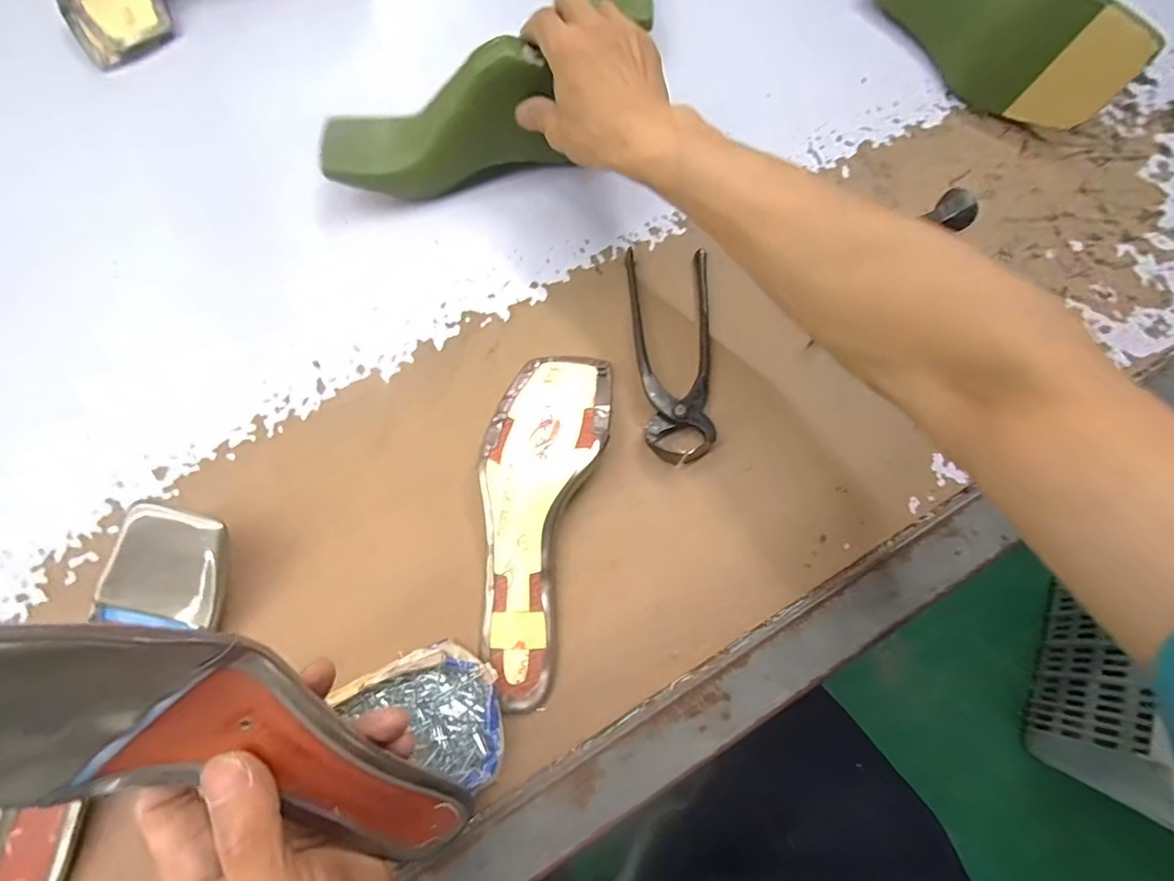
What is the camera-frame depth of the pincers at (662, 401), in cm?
36.2
